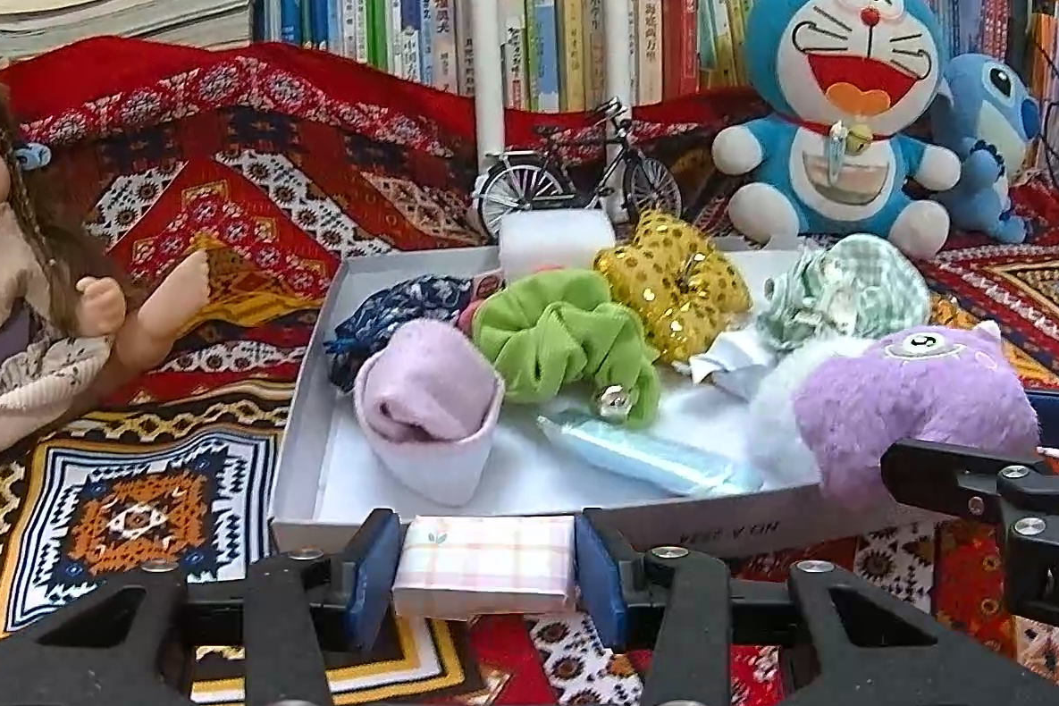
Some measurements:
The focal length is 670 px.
[INFO] depth order the small pink plaid packet vs the blue Stitch plush at (987,147) - farther: The blue Stitch plush
[INFO] farther from lens, the gold sequin scrunchie at (673,288) or the patterned red cloth at (138,516): The gold sequin scrunchie
[INFO] sensor-to-green scrunchie at (561,344) distance: 26.6cm
[INFO] the pink sock roll breadth: 5.8cm
[INFO] the Doraemon plush at (844,113) compared to the green checked cloth at (844,292), nearer: The green checked cloth
